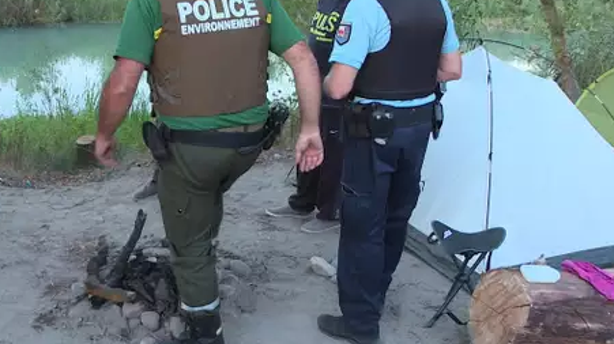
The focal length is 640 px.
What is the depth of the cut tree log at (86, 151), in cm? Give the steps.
Edges: (85, 135), (85, 167)
Real size ≈ 32.7 cm
Apparent size = 167 - 135 = 32 px
Distance from the camera = focal length * real size / apparent size = 640 * 32.7 / 32 = 654.0 cm
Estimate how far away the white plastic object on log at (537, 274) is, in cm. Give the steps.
Edges: (520, 273), (560, 273)
Real size ≈ 17.8 cm
Apparent size = 560 - 520 = 40 px
Distance from the camera = focal length * real size / apparent size = 640 * 17.8 / 40 = 284.8 cm
